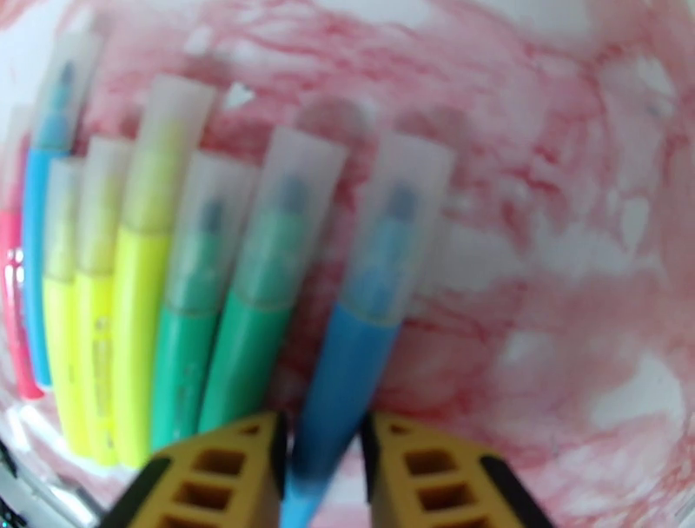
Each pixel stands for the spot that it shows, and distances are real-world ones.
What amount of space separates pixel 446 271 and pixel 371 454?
0.05 meters

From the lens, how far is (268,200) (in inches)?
3.05

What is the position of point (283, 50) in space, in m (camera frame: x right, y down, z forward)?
(-0.010, -0.045, 0.072)

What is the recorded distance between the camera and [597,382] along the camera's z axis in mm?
78

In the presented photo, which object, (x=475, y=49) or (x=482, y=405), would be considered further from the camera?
(x=482, y=405)

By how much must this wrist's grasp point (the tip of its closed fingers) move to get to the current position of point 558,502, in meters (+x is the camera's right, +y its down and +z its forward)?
(0.090, 0.052, 0.001)

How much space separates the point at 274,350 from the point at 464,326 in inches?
1.79

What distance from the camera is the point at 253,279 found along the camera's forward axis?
0.08 metres

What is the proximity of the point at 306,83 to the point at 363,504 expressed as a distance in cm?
12.9

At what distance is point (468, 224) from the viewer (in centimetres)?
7.5

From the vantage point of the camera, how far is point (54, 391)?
0.10 metres

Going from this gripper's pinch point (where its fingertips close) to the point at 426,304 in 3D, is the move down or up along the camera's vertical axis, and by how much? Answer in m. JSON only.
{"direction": "up", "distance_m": 0.037}

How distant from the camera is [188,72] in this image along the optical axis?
0.249 feet

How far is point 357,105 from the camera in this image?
0.238ft

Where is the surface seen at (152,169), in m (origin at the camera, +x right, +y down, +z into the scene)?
(-0.040, -0.018, 0.074)

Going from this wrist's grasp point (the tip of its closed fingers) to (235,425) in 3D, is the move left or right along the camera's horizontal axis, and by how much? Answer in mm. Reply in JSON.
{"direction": "left", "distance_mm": 24}

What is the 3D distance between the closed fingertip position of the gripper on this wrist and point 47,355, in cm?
10.7

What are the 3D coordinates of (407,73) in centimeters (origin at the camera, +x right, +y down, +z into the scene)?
(1.7, -3.8, 6.9)

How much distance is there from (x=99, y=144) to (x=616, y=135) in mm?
130

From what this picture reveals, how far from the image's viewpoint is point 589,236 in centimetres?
7.0

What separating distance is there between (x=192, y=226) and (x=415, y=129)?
0.05 m

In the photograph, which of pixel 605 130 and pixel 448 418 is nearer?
pixel 605 130

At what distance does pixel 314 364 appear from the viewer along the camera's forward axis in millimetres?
90

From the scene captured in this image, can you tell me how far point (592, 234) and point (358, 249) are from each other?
0.192 feet
